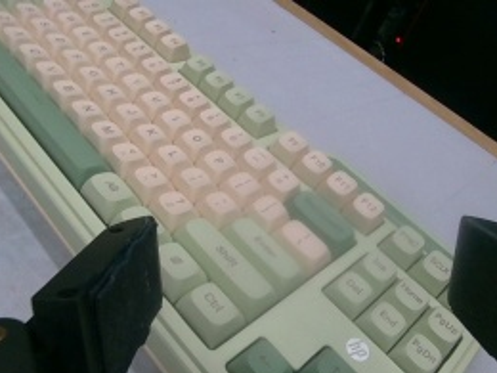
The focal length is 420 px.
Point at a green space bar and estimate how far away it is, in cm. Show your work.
Position in the image: (65, 146)
Opposite edges: (21, 121), (49, 97)
Size in the image = √((49 − 21)² + (121 − 97)²) = 37 px
Actual size ≈ 1.8 cm
Distance from the camera = focal length × actual size ÷ size in the image = 420 × 1.8 ÷ 37 = 20.4 cm
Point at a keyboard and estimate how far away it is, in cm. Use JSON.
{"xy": [310, 347], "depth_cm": 16.4}
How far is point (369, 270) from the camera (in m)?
0.190
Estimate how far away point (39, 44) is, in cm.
24.4
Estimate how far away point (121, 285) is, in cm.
7.7
